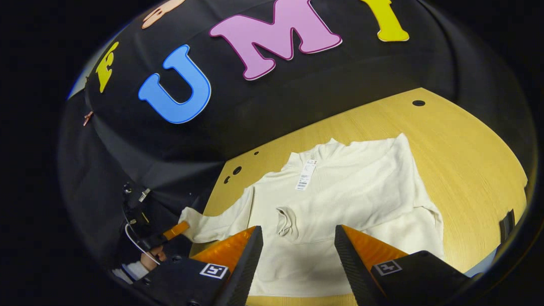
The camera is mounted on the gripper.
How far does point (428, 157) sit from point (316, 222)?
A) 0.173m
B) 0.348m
B
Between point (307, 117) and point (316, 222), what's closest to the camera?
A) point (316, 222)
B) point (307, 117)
A
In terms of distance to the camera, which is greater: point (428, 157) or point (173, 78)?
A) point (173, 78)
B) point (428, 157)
A
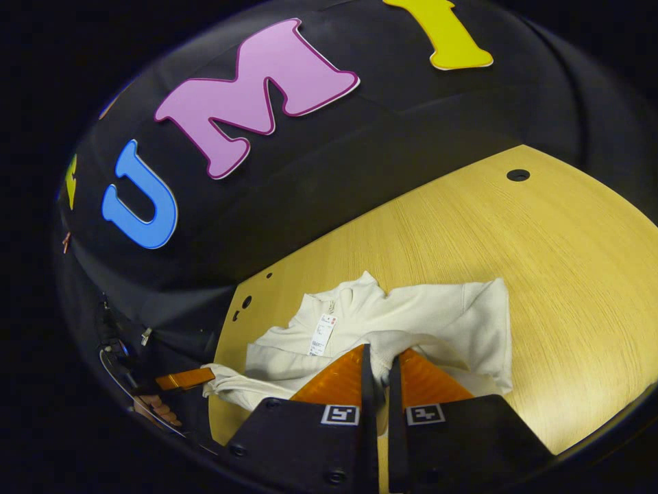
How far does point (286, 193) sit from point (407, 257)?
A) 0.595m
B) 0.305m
B
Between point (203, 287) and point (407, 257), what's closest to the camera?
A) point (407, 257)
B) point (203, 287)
A
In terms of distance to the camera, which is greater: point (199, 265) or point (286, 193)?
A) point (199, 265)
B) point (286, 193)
A
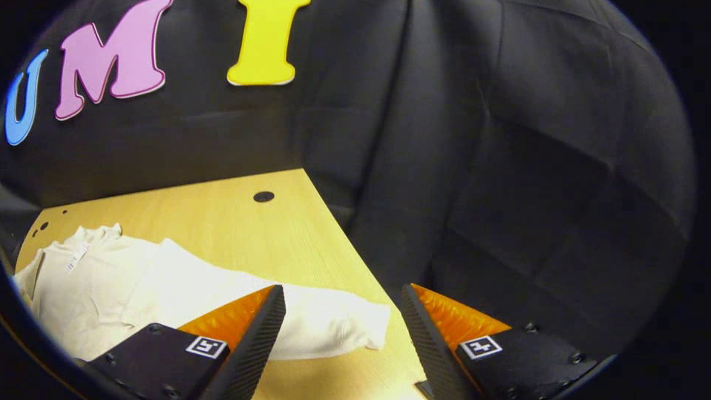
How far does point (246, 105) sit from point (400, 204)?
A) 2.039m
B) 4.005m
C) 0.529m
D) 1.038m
C
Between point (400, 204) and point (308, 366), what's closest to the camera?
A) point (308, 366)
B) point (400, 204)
A
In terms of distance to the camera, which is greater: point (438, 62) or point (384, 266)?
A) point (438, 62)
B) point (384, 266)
B
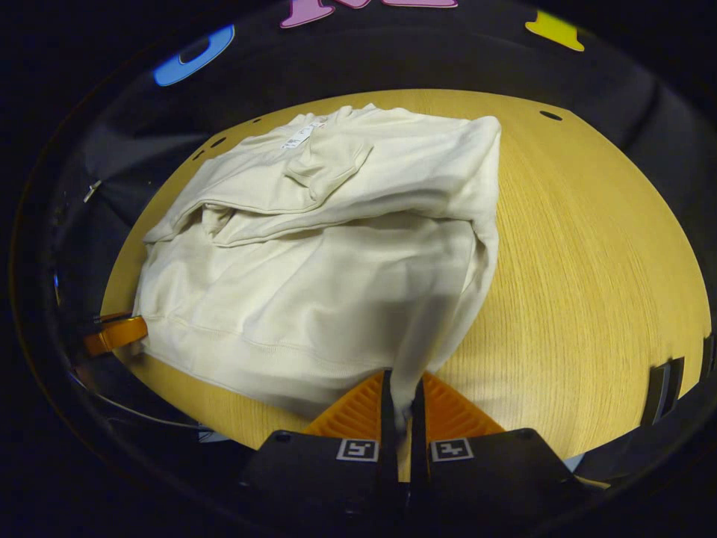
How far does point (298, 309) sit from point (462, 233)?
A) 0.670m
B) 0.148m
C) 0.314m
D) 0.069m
B
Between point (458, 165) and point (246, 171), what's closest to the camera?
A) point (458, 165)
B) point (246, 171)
A
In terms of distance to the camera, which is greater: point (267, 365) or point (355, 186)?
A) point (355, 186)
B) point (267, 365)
A
